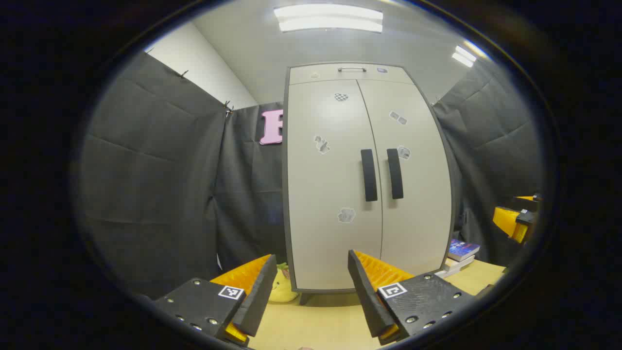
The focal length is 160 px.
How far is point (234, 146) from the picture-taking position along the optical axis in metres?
1.045

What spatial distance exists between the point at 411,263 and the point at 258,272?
0.473 meters

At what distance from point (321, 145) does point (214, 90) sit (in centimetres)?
177.6

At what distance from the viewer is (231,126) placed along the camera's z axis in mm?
1086

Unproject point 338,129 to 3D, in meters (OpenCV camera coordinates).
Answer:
(0.089, -0.162, 0.442)

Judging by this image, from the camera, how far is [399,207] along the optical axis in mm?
374

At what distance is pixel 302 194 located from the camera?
0.433 m

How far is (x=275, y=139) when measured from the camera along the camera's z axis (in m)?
1.075

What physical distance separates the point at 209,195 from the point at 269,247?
57.6 cm

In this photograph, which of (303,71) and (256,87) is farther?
(256,87)

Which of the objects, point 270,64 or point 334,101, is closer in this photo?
point 334,101

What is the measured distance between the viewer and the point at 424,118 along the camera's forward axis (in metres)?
0.402

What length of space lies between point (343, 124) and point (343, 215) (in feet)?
0.989

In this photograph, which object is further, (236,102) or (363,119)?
(236,102)

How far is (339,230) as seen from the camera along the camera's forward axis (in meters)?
0.396

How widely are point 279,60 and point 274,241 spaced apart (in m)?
2.414

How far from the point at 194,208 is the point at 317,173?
807 mm

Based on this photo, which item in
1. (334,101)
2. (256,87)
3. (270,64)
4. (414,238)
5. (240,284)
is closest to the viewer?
(240,284)

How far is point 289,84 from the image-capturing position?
20.18 inches

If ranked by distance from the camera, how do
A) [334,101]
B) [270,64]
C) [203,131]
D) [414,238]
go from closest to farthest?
[414,238] < [334,101] < [203,131] < [270,64]

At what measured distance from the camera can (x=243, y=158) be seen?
103.9 centimetres

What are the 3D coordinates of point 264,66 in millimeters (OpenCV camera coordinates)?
(-659, -1821, 1639)

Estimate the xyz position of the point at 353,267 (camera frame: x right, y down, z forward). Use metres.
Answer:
(0.040, 0.094, 0.116)
